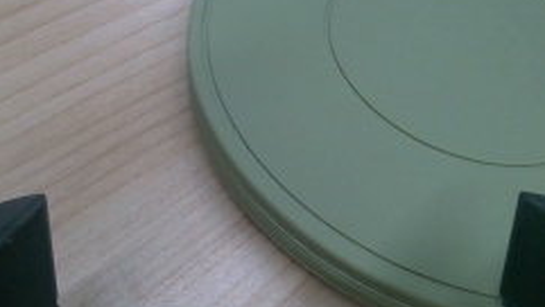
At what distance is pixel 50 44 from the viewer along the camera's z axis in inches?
5.87

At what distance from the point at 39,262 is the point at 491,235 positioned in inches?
3.87

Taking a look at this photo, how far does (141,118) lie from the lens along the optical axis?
13.9 centimetres

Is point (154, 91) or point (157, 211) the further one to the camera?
point (154, 91)

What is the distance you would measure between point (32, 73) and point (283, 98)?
7.5cm

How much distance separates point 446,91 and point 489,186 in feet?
0.105

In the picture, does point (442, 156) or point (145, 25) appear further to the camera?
point (145, 25)

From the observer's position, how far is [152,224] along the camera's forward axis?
12.1 cm

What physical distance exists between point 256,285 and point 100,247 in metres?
0.039

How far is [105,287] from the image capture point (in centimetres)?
11.0

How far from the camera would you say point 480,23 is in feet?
0.511

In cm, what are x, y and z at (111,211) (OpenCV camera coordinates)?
(-4.1, 1.5, 12.1)

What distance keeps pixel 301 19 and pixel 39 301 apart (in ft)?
0.347

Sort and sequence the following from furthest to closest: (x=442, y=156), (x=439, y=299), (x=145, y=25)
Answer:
(x=145, y=25) → (x=442, y=156) → (x=439, y=299)

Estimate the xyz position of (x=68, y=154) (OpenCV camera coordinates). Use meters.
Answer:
(-0.055, 0.000, 0.128)

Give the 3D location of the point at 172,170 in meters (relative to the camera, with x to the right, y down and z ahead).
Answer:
(-0.027, 0.005, 0.131)

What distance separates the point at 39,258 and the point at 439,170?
0.317ft

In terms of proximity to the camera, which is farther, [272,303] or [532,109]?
[532,109]

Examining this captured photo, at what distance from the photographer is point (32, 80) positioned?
140 millimetres

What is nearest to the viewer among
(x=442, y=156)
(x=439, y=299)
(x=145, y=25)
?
(x=439, y=299)

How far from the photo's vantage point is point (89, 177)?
125mm

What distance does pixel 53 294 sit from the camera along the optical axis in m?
0.084

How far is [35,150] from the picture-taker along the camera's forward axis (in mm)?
127
